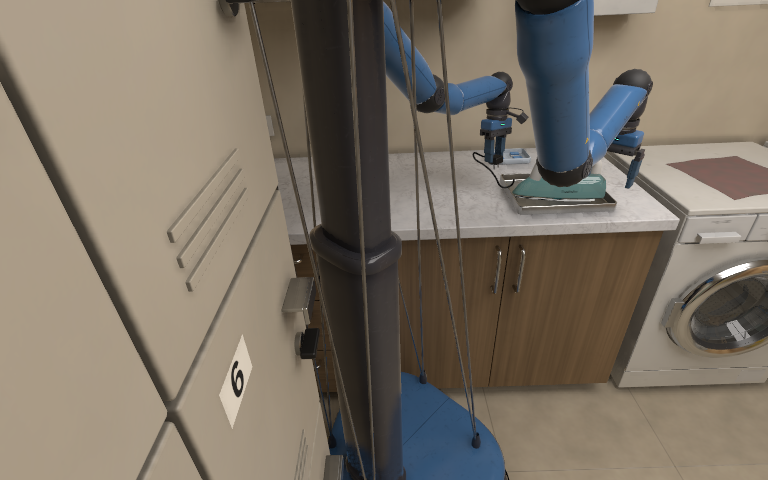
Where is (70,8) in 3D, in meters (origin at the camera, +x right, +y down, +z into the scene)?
(-0.127, -0.094, 0.169)

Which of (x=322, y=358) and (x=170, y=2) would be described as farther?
(x=322, y=358)

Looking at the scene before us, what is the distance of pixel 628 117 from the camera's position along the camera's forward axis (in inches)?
35.19

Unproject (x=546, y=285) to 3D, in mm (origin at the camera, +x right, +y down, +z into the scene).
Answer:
(545, 153, 1404)

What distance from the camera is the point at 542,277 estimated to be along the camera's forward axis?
1.386 meters

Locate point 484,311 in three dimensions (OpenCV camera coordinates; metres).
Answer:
(0.351, 0.250, 1.464)

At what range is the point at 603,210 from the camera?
128.3 centimetres

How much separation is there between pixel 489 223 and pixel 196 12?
1.075 meters

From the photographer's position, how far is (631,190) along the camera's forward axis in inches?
55.24

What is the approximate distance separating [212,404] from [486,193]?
1261 millimetres

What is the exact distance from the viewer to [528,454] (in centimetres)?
152.3

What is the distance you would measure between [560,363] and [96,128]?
1.721 meters

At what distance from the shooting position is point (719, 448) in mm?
1514

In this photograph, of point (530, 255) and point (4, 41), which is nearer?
point (4, 41)

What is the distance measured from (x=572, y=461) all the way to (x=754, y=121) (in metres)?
1.552

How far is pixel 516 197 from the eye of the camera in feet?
4.542

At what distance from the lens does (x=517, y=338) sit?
1.536 metres

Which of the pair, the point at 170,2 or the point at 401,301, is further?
the point at 401,301

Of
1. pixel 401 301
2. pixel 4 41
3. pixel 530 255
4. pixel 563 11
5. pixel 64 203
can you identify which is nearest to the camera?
pixel 4 41

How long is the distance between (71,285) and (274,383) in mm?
302

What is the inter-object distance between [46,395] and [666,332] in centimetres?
185.4

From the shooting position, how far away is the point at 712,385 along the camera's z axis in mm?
1738

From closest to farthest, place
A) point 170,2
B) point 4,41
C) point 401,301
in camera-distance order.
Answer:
1. point 4,41
2. point 170,2
3. point 401,301
